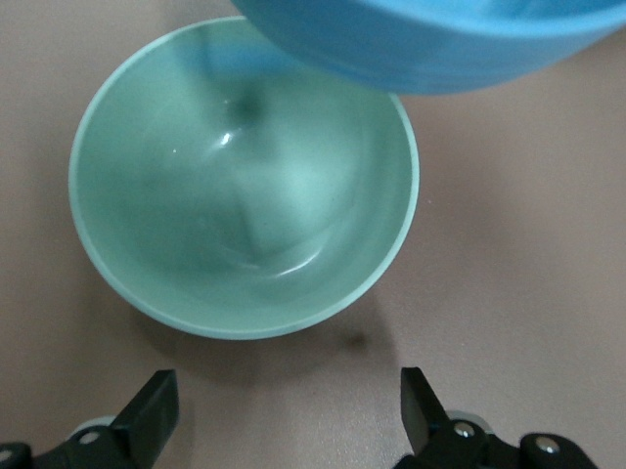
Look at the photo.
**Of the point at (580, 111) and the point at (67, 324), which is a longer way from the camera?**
The point at (580, 111).

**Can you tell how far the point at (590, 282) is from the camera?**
20.1 cm.

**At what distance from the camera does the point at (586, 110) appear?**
22.6 cm.

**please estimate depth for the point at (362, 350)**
18.7 cm.

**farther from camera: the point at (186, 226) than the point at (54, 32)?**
Nope.

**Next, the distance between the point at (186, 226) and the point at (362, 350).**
10.5 cm.

